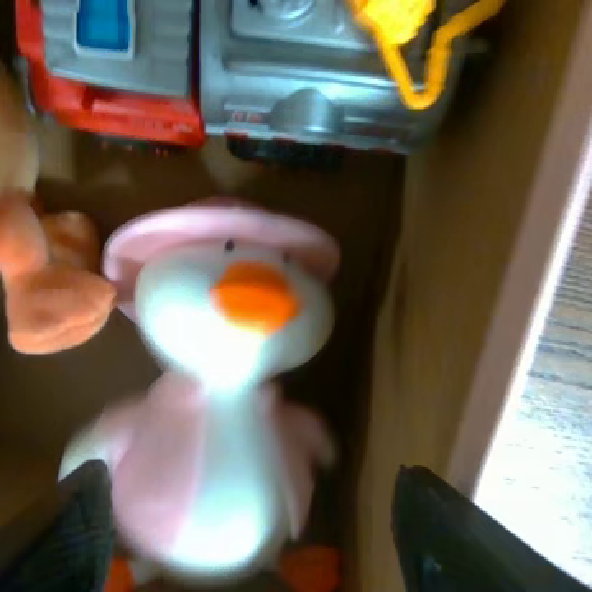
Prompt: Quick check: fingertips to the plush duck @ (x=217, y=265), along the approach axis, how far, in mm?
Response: Around 50 mm to go.

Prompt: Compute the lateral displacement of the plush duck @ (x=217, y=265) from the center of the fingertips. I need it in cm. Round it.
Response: That's 1 cm to the left.

